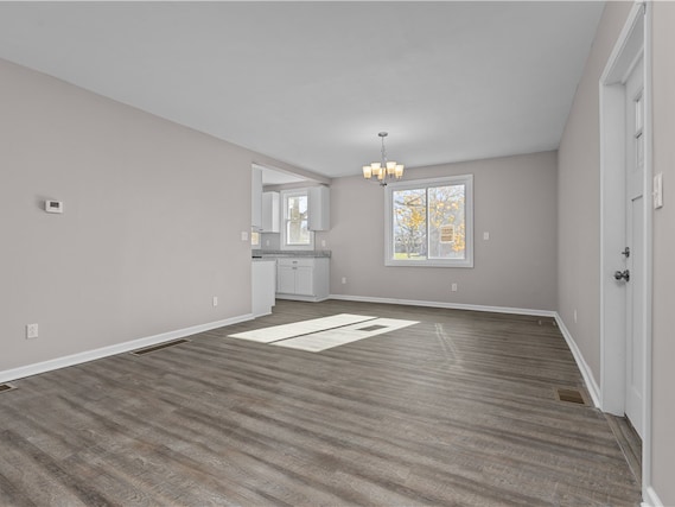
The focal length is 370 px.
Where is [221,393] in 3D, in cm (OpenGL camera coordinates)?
(-83, -100, -264)

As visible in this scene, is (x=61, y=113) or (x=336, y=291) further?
(x=336, y=291)

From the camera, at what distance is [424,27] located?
260 cm

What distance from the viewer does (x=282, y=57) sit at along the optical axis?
2942 mm

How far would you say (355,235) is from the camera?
756 centimetres

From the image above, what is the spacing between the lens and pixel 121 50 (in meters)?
2.79

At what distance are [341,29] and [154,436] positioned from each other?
281 cm

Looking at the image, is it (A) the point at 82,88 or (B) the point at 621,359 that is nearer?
(B) the point at 621,359

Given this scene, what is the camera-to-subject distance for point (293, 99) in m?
3.78

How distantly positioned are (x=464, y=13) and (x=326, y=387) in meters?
2.72

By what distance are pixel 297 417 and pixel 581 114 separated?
3400 millimetres

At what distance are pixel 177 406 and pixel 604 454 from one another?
95.1 inches

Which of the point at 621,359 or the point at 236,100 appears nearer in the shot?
the point at 621,359

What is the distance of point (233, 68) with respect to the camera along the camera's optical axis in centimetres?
310

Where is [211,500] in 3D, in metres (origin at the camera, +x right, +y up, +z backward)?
(-0.52, -1.01, -1.51)

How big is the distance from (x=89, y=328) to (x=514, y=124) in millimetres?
5153

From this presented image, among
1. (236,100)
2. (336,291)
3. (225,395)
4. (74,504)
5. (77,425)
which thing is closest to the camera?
(74,504)

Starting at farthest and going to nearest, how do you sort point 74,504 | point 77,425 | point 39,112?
1. point 39,112
2. point 77,425
3. point 74,504

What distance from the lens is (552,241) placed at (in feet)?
19.3

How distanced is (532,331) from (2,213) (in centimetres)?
554

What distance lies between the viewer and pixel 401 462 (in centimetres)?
181

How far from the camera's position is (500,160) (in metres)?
6.24

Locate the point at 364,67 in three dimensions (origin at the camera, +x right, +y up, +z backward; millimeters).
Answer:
(222, 1544, -3116)
